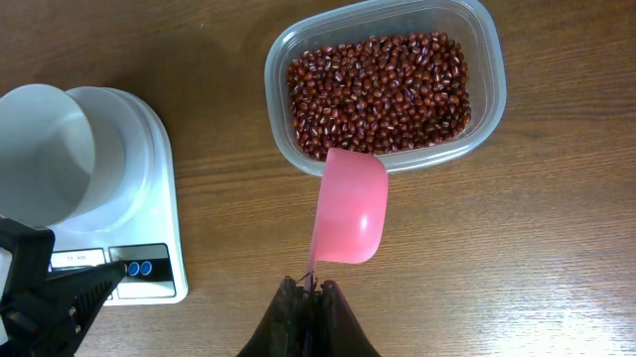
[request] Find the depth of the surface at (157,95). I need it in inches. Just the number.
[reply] 13.5
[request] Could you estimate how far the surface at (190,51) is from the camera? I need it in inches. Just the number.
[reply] 13.2
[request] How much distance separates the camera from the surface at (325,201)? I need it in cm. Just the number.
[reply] 10.8
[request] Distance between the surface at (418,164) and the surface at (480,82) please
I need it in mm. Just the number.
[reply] 73
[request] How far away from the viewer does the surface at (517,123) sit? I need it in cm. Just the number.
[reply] 27.4
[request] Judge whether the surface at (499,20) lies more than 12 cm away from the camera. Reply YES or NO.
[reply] YES
